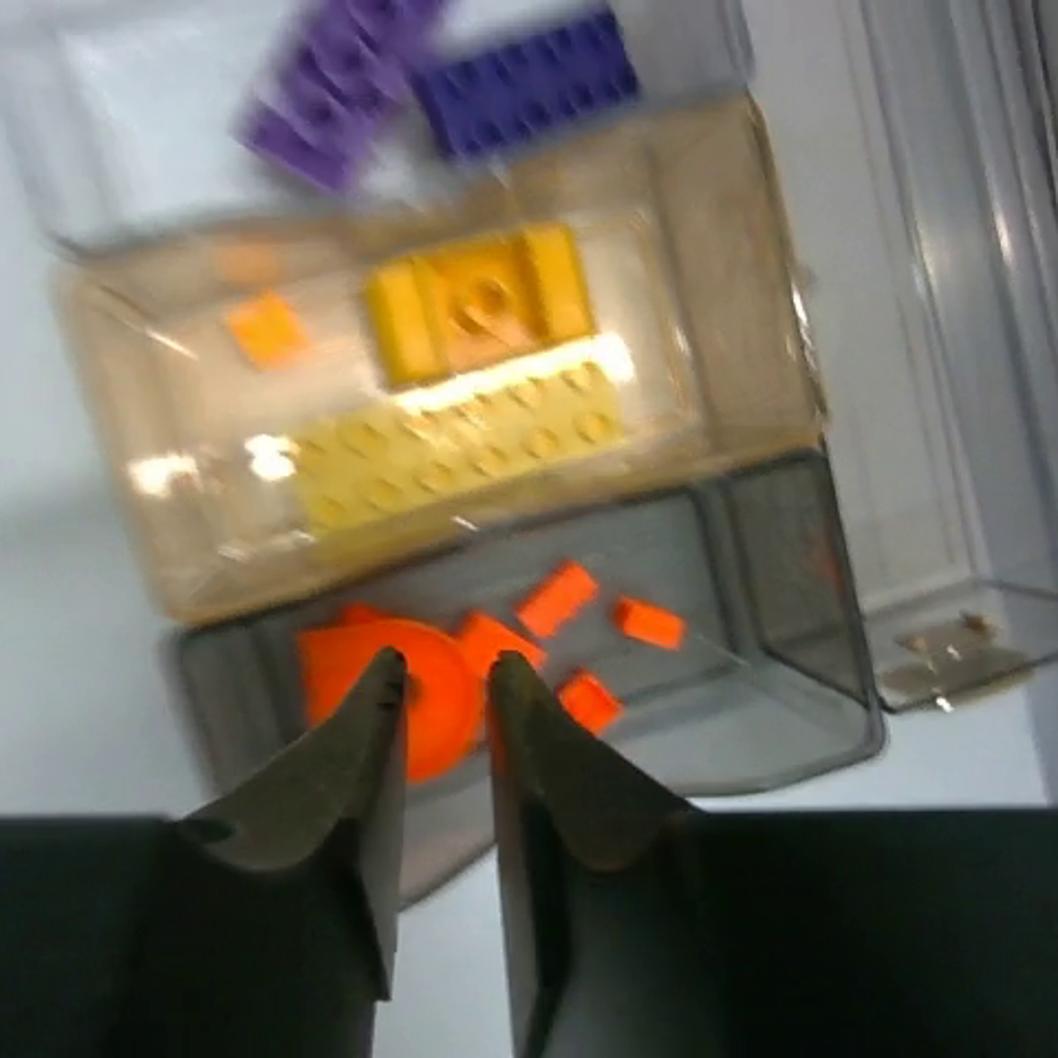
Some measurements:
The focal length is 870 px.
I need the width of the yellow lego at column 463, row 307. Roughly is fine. 0.03 m.
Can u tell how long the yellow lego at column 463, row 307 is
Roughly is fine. 0.06 m.
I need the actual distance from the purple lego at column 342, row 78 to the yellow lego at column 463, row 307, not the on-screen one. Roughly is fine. 0.06 m.
